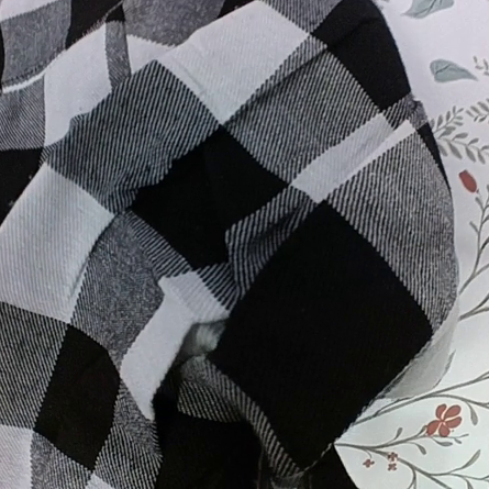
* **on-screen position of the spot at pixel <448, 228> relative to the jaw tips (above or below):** above
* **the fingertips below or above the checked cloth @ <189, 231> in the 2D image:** below
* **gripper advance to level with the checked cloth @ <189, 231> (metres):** 0.037
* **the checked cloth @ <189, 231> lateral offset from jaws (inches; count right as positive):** -1.1
